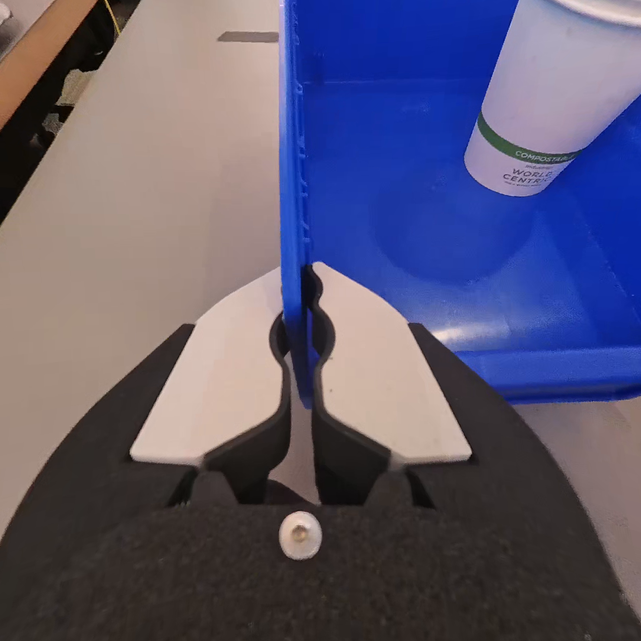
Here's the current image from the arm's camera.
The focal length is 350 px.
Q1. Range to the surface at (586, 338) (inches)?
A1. 8.1 in

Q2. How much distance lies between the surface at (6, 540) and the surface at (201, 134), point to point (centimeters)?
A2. 33.7 cm

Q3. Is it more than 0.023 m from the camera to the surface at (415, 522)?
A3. yes

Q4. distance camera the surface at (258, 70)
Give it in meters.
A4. 0.357 m

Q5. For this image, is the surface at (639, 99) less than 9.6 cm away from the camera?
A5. no

